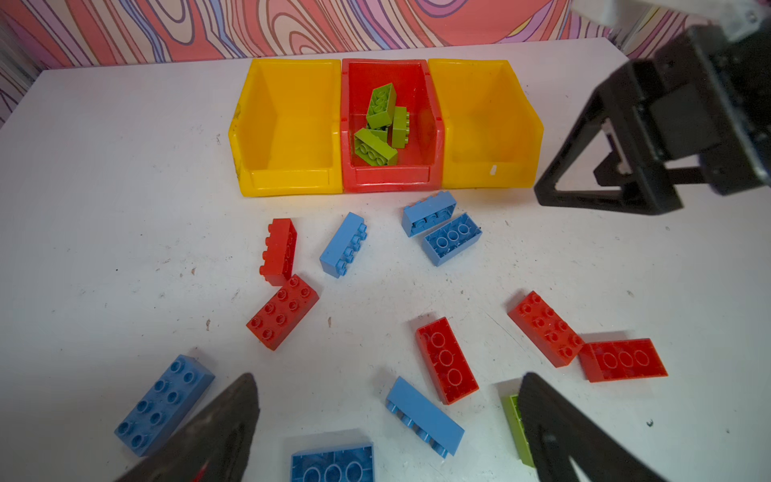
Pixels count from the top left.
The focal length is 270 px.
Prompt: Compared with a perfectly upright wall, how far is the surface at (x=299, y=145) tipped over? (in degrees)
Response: ~90°

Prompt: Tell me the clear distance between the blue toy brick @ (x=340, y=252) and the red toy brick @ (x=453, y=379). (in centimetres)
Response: ~9.6 cm

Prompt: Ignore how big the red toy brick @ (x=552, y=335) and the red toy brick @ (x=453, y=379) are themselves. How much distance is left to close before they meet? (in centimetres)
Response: ~6.5 cm

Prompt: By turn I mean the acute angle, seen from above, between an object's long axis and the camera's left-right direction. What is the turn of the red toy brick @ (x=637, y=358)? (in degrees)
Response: ~4°

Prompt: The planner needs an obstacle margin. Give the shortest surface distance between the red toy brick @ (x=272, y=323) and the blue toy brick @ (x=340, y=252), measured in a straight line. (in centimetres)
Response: ~2.4 cm

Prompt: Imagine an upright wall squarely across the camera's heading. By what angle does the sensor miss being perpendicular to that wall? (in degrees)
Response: ~30°

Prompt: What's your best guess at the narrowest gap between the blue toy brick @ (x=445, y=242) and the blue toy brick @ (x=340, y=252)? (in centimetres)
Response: ~6.7 cm

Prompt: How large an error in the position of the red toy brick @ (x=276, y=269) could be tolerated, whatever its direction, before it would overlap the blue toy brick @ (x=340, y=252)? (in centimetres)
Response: ~3.7 cm

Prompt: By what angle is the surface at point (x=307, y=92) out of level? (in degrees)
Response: ~86°

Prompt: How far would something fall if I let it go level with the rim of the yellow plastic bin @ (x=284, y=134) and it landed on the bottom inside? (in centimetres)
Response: ~7.6 cm

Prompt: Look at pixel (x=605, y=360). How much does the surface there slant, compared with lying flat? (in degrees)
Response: ~3°

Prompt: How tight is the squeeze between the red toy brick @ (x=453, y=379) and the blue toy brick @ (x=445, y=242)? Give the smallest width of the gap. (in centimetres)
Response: ~5.9 cm

